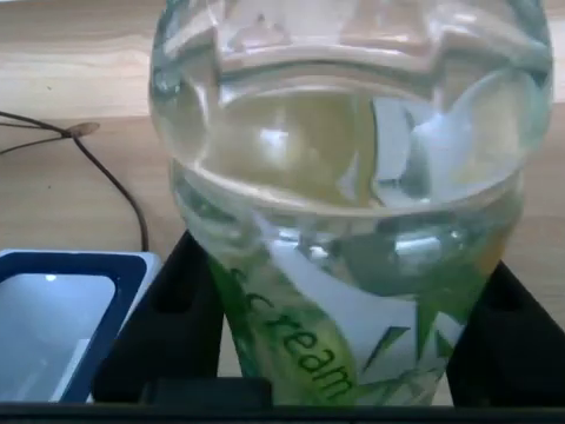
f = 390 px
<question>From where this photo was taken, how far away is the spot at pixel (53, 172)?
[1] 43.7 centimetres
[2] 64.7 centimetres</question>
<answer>[1]</answer>
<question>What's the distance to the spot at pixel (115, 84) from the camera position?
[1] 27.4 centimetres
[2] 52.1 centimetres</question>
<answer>[2]</answer>
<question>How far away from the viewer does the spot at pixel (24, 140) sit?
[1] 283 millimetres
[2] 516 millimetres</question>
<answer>[2]</answer>
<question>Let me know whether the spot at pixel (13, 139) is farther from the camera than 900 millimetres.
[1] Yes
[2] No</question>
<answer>[2]</answer>
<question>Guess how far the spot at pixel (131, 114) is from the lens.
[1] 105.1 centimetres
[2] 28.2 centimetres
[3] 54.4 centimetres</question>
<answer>[3]</answer>
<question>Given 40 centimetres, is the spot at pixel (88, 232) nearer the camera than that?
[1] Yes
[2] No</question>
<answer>[1]</answer>
